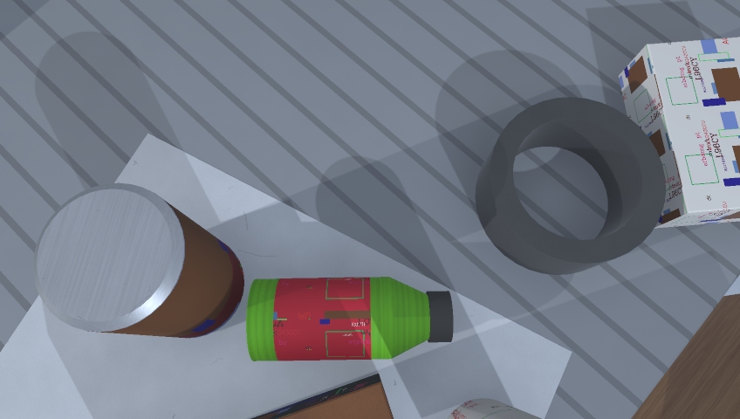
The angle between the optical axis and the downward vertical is 15 deg.
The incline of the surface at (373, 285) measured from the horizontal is 46 deg.
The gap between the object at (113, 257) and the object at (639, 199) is 6.3 in.
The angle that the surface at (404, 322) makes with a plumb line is 62 deg.
